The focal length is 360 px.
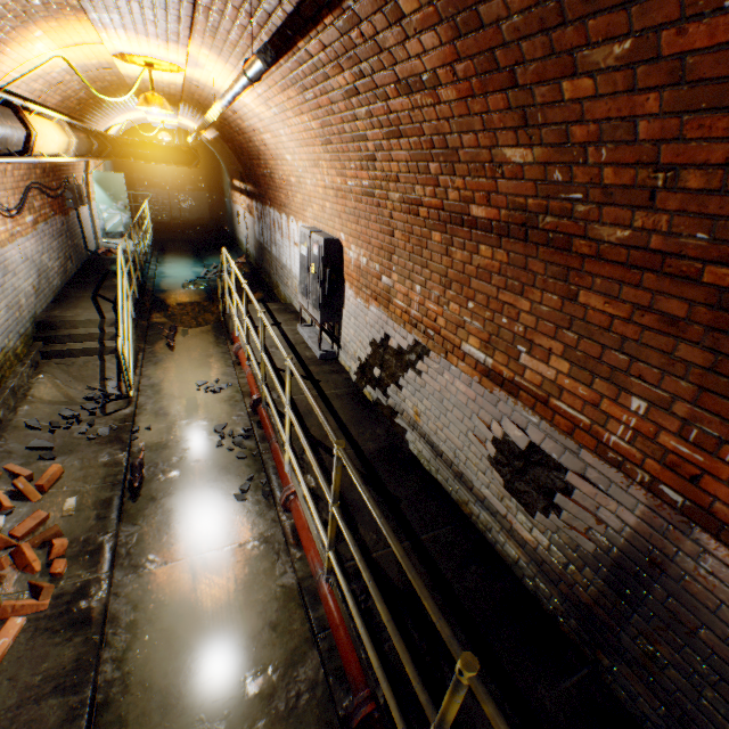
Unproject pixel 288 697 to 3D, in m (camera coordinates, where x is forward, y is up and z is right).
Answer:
(2.89, -2.65, -0.60)

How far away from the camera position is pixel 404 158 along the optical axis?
3.00 m

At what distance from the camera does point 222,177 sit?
711 inches

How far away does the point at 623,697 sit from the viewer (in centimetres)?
225

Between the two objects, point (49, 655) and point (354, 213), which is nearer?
point (49, 655)

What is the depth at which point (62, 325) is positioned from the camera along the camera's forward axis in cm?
643

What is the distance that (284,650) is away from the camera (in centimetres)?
317

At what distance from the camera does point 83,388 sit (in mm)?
5938

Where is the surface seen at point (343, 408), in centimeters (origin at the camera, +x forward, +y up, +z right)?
(485, -58, -28)

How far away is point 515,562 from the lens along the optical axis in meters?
2.95

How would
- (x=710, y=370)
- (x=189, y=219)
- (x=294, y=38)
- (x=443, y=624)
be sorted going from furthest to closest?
(x=189, y=219), (x=294, y=38), (x=710, y=370), (x=443, y=624)

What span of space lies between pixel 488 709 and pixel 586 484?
1506mm

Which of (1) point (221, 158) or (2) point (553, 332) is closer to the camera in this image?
(2) point (553, 332)

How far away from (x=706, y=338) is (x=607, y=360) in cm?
48

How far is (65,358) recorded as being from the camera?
20.5ft

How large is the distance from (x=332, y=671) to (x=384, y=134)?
4430 mm

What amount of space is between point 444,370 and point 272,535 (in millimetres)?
2710

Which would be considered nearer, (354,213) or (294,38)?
(294,38)

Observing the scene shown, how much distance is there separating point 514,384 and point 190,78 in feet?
21.4

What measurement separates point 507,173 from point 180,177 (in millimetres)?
20913

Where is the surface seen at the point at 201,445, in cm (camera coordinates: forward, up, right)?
(536, -120, -241)

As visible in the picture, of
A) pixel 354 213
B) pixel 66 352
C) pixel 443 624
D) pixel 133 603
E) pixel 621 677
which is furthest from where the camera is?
pixel 66 352

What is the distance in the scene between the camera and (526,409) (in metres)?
2.65
